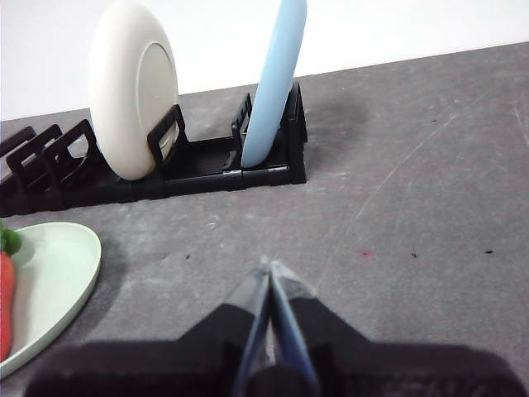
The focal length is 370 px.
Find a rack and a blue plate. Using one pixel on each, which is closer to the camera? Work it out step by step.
Rack: pixel (48, 179), depth ≈ 49.6 cm
Blue plate: pixel (283, 51), depth ≈ 32.3 cm
Comparison: 32.3 < 49.6
Closer: blue plate
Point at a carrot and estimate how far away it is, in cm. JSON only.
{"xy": [8, 276], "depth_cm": 33.6}
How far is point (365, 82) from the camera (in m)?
0.645
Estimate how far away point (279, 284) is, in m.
0.109
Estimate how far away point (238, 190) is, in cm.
42.7
